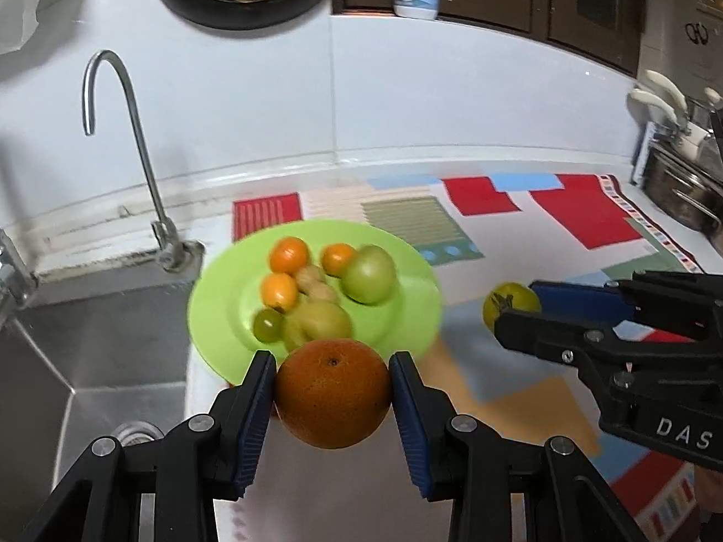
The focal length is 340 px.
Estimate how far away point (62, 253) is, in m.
0.402
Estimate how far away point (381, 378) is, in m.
0.110
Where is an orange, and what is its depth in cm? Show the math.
Pixel: (287, 255)
Endpoints: (269, 255), (310, 255)
Apparent size = 310 - 269 = 41 px
Real size ~ 3.7 cm
Depth = focal length * real size / apparent size = 340 * 3.7 / 41 = 30.7 cm
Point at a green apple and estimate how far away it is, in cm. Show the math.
Pixel: (370, 273)
Endpoints: (353, 300), (388, 254)
Apparent size = sqrt((388 - 353)**2 + (300 - 254)**2) = 58 px
Real size ~ 4.8 cm
Depth = focal length * real size / apparent size = 340 * 4.8 / 58 = 28.1 cm
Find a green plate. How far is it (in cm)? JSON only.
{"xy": [223, 306], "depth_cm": 28.8}
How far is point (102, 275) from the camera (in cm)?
37.3
